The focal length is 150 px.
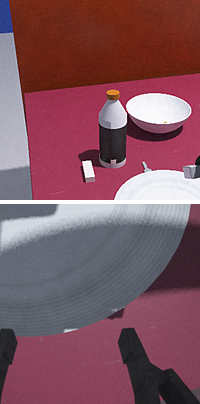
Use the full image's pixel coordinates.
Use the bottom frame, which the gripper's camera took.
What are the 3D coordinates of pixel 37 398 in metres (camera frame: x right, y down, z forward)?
(-0.114, 0.190, 0.244)

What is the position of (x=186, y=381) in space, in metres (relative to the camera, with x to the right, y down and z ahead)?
(0.243, 0.195, 0.333)

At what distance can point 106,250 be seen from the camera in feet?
0.333

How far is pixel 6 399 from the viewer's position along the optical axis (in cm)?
24.0

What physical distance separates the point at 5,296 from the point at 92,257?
0.074 metres

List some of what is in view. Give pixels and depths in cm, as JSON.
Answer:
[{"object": "plate", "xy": [36, 239], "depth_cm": 9.0}]

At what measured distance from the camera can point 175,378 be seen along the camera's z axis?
80 mm

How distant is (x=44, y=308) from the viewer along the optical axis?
0.113 metres

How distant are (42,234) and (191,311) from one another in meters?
0.178

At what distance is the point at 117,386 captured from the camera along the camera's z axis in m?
0.248

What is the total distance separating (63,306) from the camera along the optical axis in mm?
115

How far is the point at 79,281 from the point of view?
0.109 meters

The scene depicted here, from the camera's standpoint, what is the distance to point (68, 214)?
0.280ft
